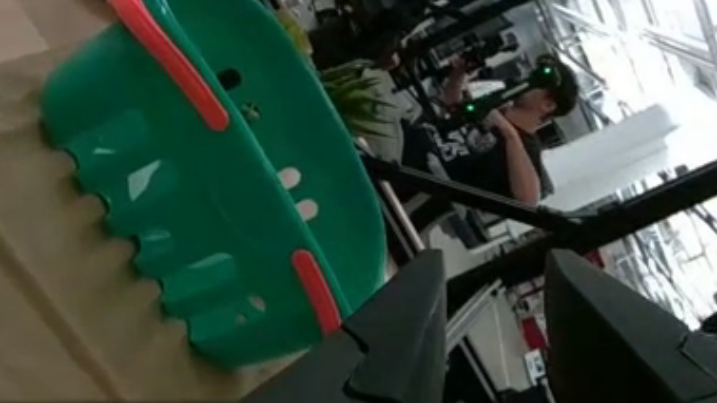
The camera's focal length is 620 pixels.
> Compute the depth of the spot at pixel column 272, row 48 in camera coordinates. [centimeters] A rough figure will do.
42 cm
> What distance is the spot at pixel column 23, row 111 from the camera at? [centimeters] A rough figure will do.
32 cm
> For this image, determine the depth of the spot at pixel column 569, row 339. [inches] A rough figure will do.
3 in
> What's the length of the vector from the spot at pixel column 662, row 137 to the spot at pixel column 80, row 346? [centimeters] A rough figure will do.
422 cm
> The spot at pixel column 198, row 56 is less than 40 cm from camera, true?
yes
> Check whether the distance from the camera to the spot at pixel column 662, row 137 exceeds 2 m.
yes
